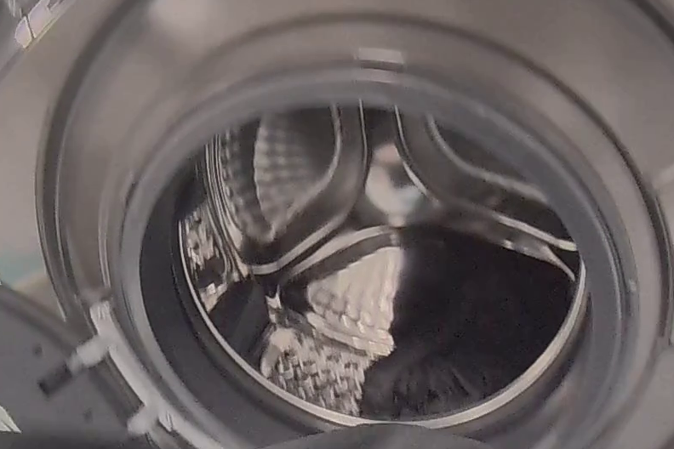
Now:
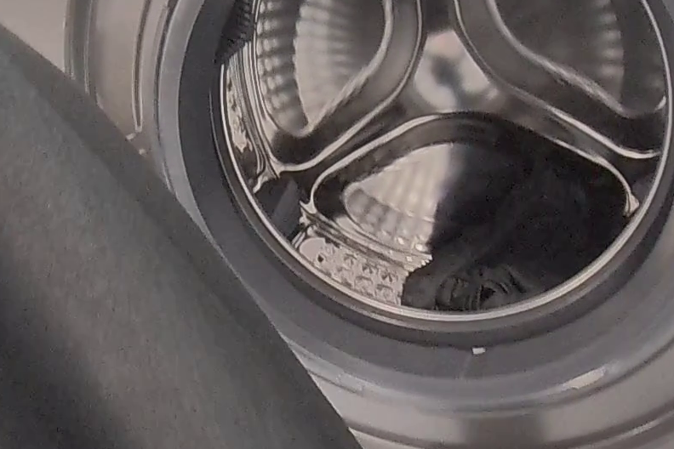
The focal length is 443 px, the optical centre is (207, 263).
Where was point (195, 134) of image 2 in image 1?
[158, 292]
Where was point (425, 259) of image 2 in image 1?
[386, 346]
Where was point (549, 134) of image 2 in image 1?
[494, 237]
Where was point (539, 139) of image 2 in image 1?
[485, 242]
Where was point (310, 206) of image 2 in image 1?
[276, 302]
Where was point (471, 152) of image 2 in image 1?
[421, 255]
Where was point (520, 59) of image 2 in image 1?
[464, 176]
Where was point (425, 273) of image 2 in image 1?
[384, 365]
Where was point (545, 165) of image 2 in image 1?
[491, 265]
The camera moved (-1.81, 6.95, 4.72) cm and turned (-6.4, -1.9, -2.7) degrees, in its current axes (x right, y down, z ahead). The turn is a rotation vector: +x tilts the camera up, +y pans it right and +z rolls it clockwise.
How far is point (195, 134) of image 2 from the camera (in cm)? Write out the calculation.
Match in image 1: (158, 292)
Lens distortion: small
Without the rotation = (158, 292) rotated by (6.4, 1.9, 2.7) degrees = (173, 240)
Parallax in y = 240 - 134 = 106 px
Pixels from centre = 240 - 263 = -23 px
Depth = (focal length * move down - pixels from centre * move ahead) / parallax = (443 * 6.95 - (-23) * 4.72) / 106 = (3078.85 - (-108.56)) / 106 = 3187.41 / 106 = 30.1 cm
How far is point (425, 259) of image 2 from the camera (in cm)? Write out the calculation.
Match in image 1: (386, 346)
Lens distortion: too large to triangulate
Depth by eye ≈ 52.1 cm
